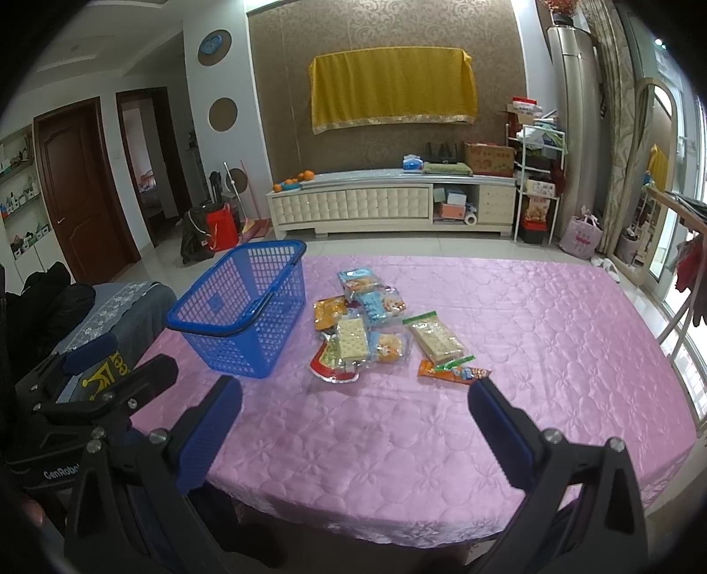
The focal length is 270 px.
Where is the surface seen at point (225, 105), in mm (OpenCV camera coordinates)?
(-1059, -1611, 1611)

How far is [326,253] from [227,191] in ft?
3.825

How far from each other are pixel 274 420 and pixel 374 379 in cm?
15.6

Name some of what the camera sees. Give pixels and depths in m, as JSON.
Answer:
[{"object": "red-edged packet", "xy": [332, 371], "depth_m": 0.388}, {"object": "yellow cloth", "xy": [393, 88], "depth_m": 1.407}, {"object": "slim orange stick pack", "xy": [455, 373], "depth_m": 0.351}, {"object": "white cabinet", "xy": [393, 205], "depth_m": 1.682}]

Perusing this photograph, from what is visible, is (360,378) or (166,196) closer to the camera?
(360,378)

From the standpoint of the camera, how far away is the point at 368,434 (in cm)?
31.2

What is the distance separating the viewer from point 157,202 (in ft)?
10.262

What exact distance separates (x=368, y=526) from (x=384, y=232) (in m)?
1.795

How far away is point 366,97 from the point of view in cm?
147.0

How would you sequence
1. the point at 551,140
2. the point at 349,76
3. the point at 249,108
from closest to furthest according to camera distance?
the point at 551,140
the point at 349,76
the point at 249,108

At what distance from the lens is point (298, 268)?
47.2 cm

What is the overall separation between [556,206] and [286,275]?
73.28 inches

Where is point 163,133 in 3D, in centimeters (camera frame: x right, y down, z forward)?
(-251.8, -221.2, 238.2)

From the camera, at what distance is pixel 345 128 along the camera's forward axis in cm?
170.1

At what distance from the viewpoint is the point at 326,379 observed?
1.224 feet

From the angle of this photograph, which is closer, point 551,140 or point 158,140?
point 551,140

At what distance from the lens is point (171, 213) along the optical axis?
3.095 m

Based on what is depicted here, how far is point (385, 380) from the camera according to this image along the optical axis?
0.378 meters
